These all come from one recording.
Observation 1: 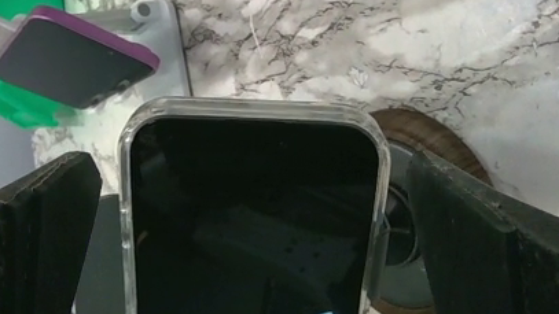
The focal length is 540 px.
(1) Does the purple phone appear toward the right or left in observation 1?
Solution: left
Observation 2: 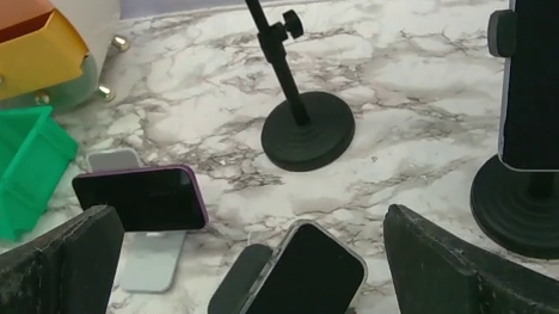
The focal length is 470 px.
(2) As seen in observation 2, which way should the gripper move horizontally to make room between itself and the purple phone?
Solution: right
